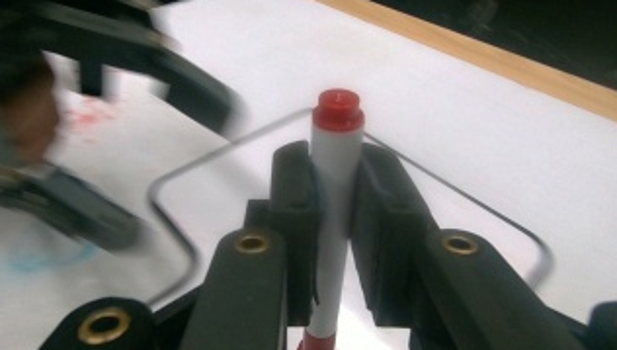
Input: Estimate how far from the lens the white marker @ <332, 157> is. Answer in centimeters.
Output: 9.3
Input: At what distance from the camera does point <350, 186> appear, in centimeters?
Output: 9.6
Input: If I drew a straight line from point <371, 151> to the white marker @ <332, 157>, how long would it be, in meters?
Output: 0.012
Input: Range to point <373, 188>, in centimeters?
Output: 8.6
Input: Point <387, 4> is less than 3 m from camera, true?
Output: yes
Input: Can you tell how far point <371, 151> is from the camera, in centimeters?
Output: 10.0
